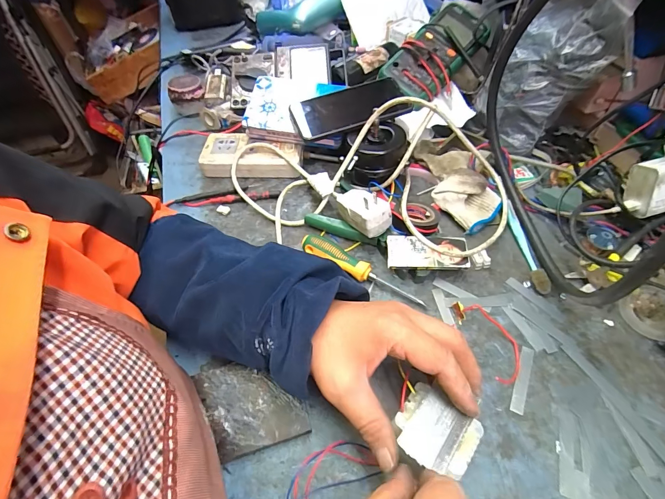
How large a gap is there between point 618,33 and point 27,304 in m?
0.555

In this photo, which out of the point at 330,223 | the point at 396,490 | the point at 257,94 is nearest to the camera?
the point at 396,490

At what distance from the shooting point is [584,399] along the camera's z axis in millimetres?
309

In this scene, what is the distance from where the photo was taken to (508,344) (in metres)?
0.344

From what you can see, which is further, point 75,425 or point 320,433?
point 320,433

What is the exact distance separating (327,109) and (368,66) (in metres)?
0.201

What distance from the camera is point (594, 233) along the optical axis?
0.413 meters

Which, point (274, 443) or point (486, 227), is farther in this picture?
point (486, 227)

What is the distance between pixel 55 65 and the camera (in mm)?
1531

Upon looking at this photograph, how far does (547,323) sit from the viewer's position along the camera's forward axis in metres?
0.354

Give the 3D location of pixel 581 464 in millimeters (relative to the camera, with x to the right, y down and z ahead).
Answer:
(204, 176, 280)

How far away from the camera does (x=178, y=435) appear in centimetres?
23.0

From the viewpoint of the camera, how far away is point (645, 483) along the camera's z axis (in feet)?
0.886

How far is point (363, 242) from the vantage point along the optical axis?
424 mm

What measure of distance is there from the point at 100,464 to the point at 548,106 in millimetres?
560

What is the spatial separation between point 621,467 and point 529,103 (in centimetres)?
40.5

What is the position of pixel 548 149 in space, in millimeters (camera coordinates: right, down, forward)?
(316, -146, 498)

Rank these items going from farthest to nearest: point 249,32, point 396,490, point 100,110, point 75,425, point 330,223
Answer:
point 100,110 > point 249,32 > point 330,223 > point 396,490 > point 75,425

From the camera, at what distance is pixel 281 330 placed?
26.7 cm

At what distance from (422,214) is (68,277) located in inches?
13.91

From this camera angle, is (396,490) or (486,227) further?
(486,227)

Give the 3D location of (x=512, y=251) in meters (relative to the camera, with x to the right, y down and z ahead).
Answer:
(0.216, 0.003, 0.410)

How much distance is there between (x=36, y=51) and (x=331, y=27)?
4.877 feet
